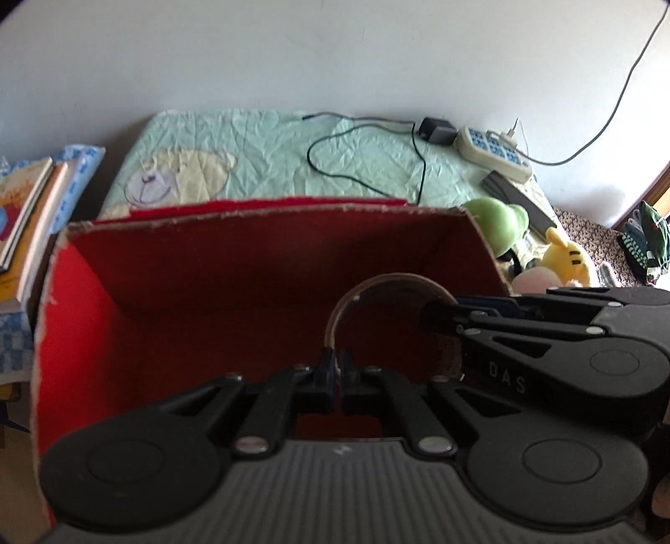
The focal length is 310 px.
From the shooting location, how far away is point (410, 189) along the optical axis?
42.7cm

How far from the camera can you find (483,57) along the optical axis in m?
0.402

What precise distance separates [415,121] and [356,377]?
537mm

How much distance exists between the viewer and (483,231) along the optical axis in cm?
33.5

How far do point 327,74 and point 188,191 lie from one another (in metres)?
0.284

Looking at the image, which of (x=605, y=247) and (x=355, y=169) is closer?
(x=355, y=169)

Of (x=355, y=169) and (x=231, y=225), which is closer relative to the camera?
(x=231, y=225)

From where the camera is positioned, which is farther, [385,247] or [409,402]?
[385,247]

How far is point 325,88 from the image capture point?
1.438ft

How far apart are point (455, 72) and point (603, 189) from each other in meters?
0.620

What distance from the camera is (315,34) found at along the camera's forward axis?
354 mm

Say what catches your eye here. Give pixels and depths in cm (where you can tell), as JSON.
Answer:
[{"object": "open red box", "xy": [260, 268], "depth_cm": 21.4}, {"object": "power strip", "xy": [494, 153], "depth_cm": 50.4}, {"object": "black cable", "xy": [424, 163]}, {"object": "green bedsheet", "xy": [260, 151], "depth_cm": 39.6}]

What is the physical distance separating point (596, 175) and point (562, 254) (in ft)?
1.889

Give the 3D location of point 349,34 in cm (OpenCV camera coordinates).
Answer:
(0.2, -37.1, 36.2)

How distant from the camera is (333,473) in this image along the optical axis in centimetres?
5.2

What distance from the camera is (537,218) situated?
18.59 inches

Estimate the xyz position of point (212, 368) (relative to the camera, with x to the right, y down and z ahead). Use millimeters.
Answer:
(-113, 70, 240)

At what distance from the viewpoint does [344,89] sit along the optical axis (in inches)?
17.49
